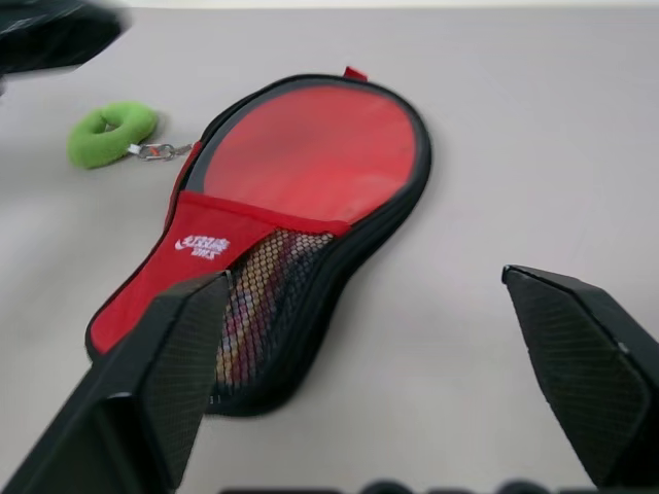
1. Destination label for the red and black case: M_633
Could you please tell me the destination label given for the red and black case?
The destination label for the red and black case is M_633.
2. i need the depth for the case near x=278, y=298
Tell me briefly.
Roughly 21.8 cm.
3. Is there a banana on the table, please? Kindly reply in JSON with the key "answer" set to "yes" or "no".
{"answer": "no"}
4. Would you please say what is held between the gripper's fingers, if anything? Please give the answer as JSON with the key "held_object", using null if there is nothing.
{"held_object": null}
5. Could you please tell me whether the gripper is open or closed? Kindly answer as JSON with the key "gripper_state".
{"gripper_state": "open"}
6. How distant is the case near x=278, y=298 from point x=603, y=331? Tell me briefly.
Looks like 16.7 cm.
